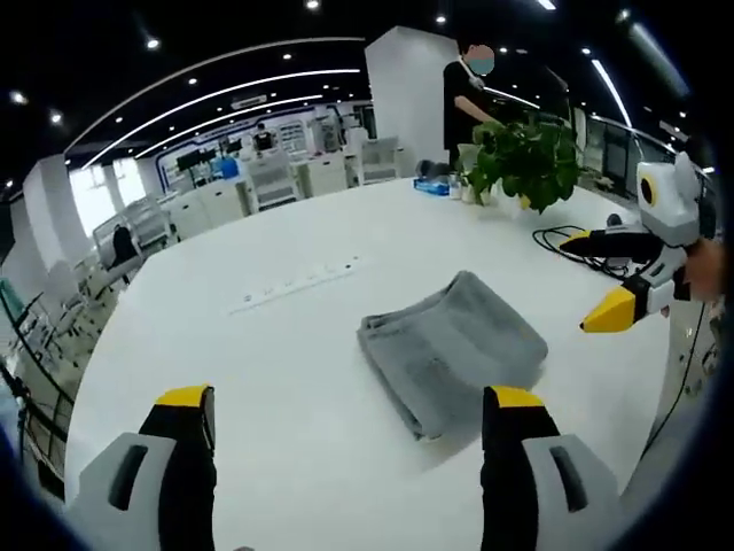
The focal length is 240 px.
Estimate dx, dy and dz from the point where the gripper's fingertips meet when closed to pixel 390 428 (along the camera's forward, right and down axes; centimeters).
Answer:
(8.9, 3.2, 9.8)

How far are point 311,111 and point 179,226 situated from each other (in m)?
4.740

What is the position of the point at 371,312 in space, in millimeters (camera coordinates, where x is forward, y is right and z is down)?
(362, 15, 46)

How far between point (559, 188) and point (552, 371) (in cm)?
47.5

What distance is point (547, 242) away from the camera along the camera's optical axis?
0.477 metres

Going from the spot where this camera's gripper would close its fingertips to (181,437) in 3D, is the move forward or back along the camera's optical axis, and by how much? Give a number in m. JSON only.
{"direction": "back", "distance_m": 0.070}

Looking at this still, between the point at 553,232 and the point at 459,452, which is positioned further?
the point at 553,232

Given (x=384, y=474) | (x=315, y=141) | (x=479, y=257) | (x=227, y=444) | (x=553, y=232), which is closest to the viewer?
(x=384, y=474)

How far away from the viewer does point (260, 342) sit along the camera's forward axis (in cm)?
33.2

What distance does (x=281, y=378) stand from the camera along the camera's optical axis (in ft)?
0.912

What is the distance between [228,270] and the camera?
0.534 m

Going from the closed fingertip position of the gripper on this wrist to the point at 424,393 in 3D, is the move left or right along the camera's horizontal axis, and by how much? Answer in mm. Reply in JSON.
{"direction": "right", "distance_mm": 64}

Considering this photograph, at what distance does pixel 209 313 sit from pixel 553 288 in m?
0.649

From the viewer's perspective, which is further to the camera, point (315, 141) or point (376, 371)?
point (315, 141)

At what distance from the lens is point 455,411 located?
19.2 centimetres

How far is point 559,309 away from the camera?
30.4cm

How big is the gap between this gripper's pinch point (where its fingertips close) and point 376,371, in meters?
0.163

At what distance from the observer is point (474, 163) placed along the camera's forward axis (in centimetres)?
61.4

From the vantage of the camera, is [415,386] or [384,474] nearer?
[384,474]

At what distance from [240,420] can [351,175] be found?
306.7cm

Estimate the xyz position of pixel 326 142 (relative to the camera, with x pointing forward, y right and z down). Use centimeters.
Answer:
(328.3, -53.4, -212.4)

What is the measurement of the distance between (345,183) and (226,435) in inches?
115.65

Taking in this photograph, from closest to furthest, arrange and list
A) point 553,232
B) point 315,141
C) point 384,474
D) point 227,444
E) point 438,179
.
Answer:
point 384,474 < point 227,444 < point 553,232 < point 438,179 < point 315,141

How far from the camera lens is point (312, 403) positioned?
24.7 cm

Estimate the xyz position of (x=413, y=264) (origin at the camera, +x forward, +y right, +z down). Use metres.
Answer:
(0.460, 0.100, -0.033)

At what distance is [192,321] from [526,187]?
0.825 meters

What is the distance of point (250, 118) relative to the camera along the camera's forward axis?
15.436 feet
